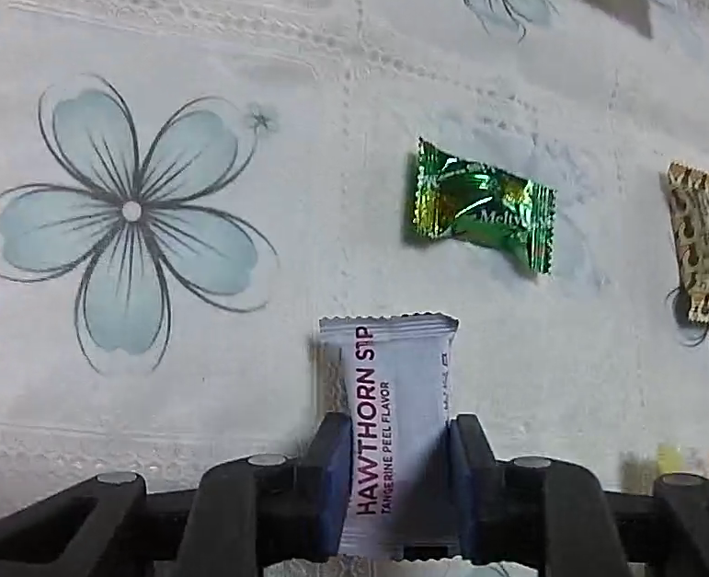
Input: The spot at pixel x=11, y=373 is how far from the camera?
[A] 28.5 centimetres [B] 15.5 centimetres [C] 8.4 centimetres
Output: B
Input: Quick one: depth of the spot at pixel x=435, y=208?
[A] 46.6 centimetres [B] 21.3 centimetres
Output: B
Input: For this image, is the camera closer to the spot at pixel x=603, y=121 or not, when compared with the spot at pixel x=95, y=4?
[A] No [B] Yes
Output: A
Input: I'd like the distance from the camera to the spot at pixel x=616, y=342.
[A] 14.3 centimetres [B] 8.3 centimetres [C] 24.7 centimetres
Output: C
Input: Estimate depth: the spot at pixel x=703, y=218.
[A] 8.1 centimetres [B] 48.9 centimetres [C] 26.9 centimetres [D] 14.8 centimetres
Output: C
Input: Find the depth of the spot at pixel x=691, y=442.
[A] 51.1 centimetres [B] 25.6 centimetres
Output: B
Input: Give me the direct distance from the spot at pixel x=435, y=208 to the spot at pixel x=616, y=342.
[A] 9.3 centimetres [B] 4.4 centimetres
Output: A
